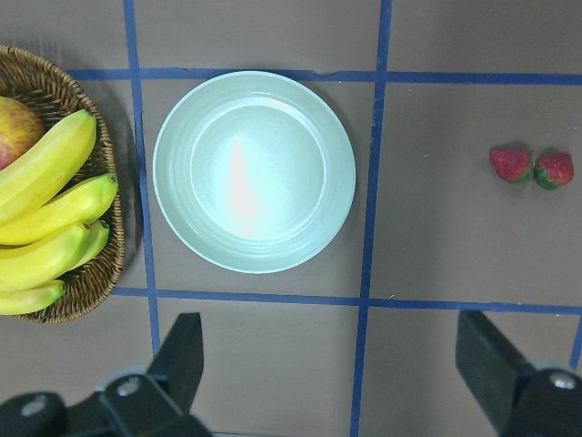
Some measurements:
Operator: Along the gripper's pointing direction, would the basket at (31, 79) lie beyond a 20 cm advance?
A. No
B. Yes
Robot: B.
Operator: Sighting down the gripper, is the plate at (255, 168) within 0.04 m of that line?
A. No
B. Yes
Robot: A.
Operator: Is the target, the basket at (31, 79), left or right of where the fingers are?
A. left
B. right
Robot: A.
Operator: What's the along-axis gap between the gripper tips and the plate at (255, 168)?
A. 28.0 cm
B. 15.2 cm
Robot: A.
